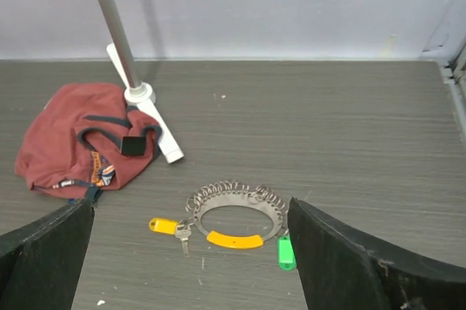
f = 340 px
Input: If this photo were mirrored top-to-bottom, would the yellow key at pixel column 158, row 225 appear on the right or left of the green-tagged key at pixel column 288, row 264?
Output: left
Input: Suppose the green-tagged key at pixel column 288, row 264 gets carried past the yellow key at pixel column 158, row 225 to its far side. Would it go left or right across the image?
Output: left
